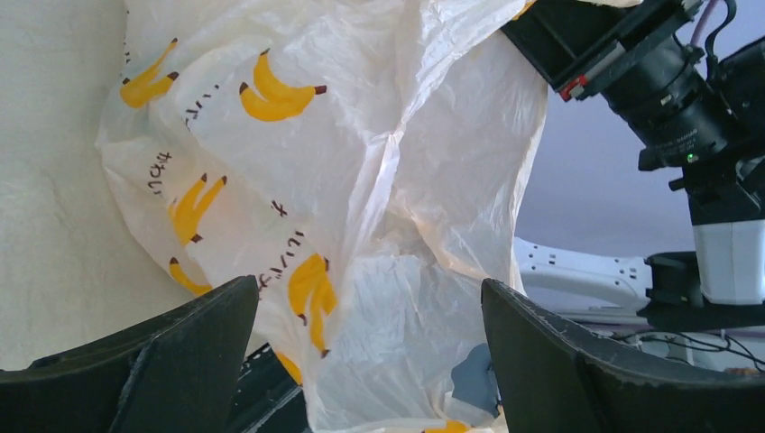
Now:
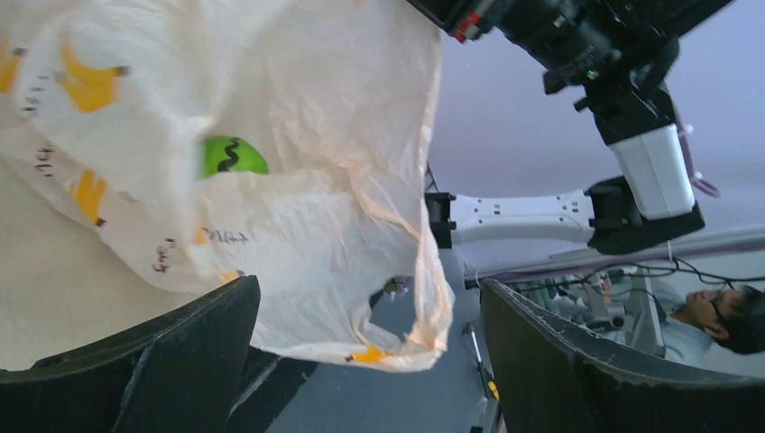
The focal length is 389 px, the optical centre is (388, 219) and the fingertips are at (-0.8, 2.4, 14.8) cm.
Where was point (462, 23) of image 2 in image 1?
[570, 83]
